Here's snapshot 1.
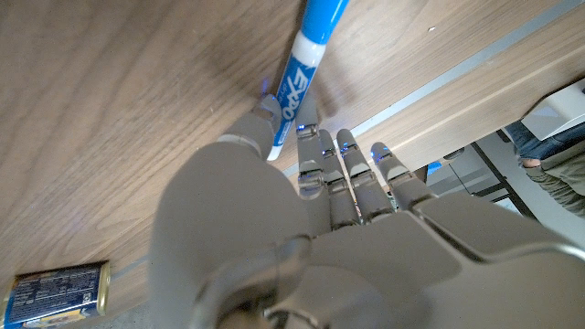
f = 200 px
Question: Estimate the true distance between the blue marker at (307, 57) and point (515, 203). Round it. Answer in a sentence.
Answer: It comes to 213 centimetres.

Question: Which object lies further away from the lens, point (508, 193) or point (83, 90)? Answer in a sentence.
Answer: It would be point (508, 193).

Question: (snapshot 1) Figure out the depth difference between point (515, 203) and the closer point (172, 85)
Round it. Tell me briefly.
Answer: Close to 136 centimetres.

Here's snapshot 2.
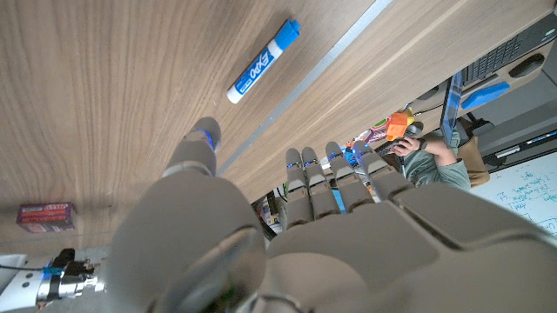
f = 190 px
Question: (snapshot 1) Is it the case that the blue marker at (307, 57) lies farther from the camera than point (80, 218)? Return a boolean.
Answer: false

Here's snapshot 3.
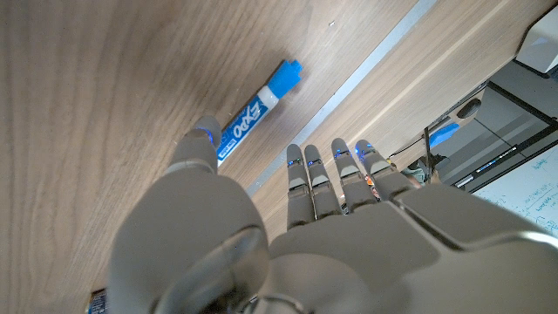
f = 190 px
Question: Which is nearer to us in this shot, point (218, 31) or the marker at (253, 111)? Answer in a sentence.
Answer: Point (218, 31) is nearer the lens.

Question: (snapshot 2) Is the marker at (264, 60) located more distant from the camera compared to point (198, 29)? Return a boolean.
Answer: true

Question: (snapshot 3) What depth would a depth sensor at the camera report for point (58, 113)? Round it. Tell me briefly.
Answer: Roughly 11 centimetres.

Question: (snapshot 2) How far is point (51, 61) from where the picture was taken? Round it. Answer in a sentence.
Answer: Point (51, 61) sits about 17 centimetres away.

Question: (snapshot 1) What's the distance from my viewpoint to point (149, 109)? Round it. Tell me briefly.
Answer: About 12 centimetres from the camera.

